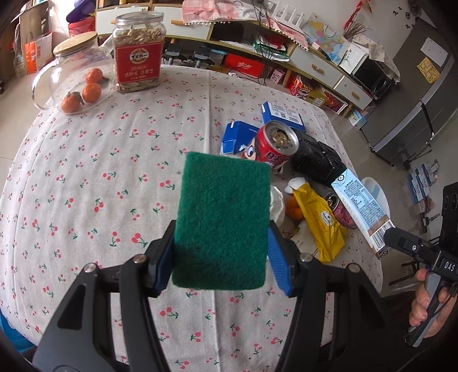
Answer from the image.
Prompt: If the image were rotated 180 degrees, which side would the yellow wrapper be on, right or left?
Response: left

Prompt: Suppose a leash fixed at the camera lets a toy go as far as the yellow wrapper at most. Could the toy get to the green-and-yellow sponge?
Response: yes

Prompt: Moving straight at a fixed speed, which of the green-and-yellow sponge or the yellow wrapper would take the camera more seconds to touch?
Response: the yellow wrapper

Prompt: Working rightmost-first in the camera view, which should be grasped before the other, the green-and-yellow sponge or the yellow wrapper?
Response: the yellow wrapper

